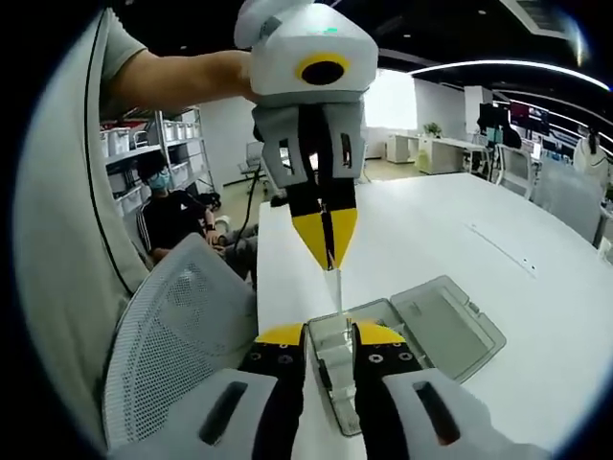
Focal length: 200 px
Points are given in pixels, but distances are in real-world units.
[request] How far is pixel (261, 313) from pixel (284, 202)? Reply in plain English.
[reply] The actual distance between pixel (261, 313) and pixel (284, 202) is close to 50.9 cm.
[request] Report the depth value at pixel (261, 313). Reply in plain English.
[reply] Along the camera's viewing axis, pixel (261, 313) is 31.8 cm out.
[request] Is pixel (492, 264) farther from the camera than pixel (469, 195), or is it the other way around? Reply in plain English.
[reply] Given pixel (492, 264) and pixel (469, 195), the farther one from the lens is pixel (469, 195).
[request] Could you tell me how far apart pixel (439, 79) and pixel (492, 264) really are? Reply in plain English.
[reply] The Euclidean distance from pixel (439, 79) to pixel (492, 264) measures 605.8 cm.
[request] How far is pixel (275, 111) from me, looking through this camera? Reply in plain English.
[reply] The distance between the camera and pixel (275, 111) comes out to 12.1 cm.
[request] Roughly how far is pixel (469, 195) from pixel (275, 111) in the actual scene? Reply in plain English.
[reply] From pixel (469, 195) to pixel (275, 111) it is 87.3 cm.
